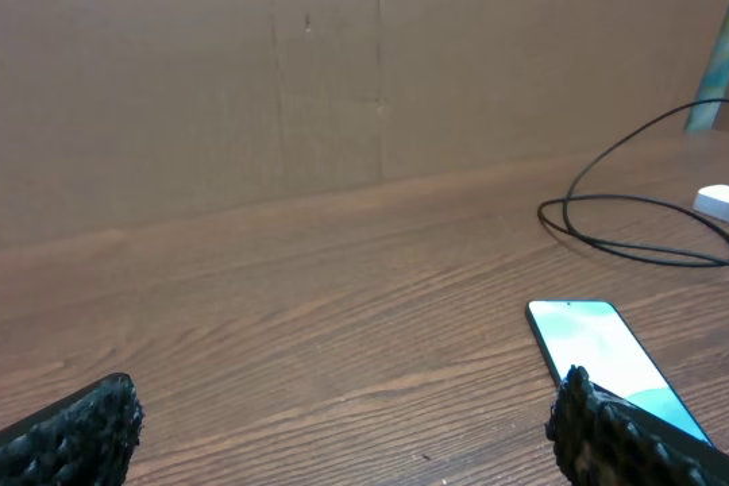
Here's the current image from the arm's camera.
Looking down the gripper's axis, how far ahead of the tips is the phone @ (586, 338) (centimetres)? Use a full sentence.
The gripper's remaining advance to be level with the phone @ (586, 338) is 21.0 cm.
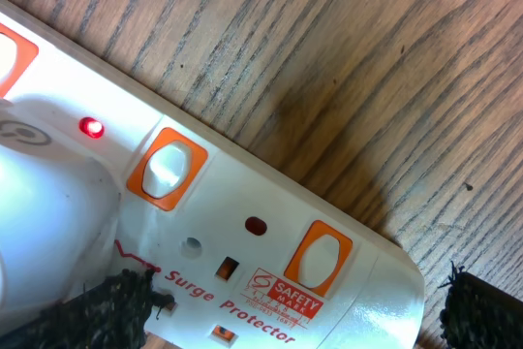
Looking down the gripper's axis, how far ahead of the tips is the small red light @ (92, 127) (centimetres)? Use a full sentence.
The gripper's remaining advance to be level with the small red light @ (92, 127) is 1.5 cm.
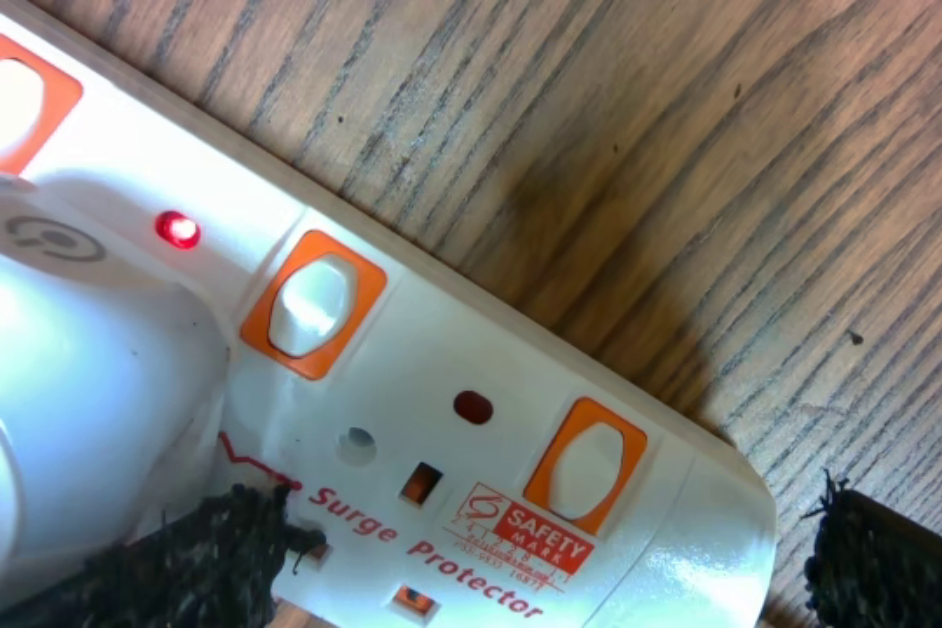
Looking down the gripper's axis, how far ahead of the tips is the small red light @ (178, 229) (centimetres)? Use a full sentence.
The gripper's remaining advance to be level with the small red light @ (178, 229) is 1.5 cm.
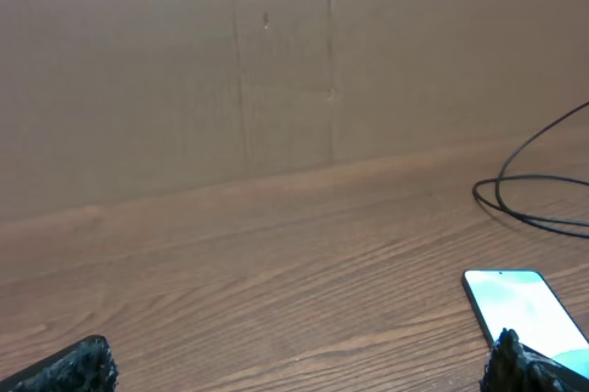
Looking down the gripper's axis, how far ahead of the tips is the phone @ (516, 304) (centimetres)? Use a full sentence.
The gripper's remaining advance to be level with the phone @ (516, 304) is 21.0 cm.
